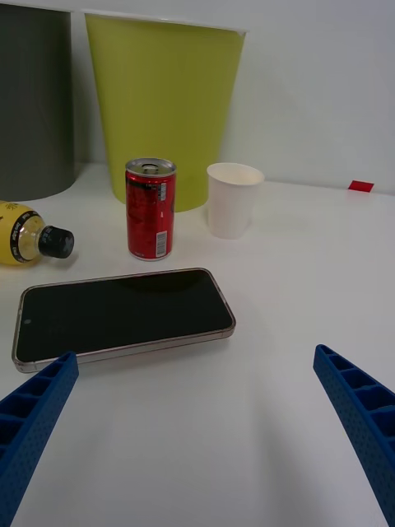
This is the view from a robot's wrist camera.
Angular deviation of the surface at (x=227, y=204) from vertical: 11°
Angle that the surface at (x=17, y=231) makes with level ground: 57°
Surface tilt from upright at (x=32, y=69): 8°
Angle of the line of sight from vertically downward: 54°
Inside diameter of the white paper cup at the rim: 6.3 centimeters
